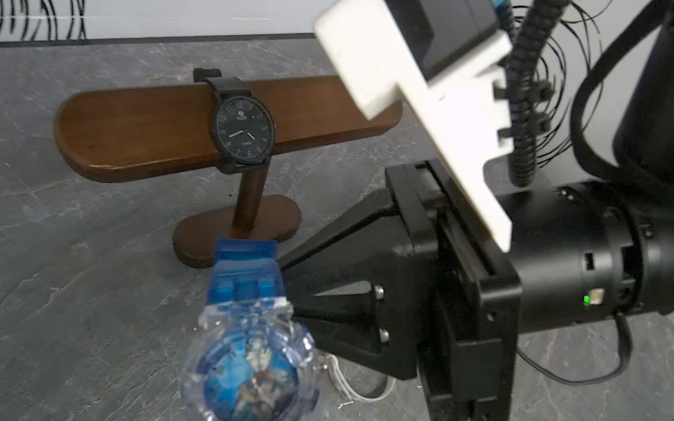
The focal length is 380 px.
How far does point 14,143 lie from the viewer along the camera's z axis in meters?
0.364

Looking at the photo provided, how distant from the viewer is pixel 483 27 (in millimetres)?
111

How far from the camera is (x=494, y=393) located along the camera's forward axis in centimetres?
12.5

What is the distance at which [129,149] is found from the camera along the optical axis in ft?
0.721

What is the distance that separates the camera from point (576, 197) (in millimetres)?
151

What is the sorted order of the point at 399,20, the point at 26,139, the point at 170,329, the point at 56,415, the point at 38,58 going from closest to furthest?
the point at 399,20, the point at 56,415, the point at 170,329, the point at 26,139, the point at 38,58

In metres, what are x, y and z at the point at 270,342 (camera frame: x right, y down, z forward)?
(-0.018, 0.034, 0.103)

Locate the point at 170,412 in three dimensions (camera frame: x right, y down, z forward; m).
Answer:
(-0.123, 0.141, 0.281)

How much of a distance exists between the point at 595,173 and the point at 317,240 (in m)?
0.119

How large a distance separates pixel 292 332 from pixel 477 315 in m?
0.056

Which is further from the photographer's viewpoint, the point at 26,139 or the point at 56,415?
the point at 26,139

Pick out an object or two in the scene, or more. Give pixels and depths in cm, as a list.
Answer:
- blue watch [250, 374]: 10.0 cm
- stand [142, 136]: 22.6 cm
- black watch [244, 133]: 25.1 cm

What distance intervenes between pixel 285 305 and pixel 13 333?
27.7 centimetres

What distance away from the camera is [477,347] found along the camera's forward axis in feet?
0.382

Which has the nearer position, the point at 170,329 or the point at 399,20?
the point at 399,20

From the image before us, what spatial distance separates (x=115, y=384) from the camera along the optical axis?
28.0cm

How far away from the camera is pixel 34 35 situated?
1.523ft

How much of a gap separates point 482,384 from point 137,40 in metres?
0.541
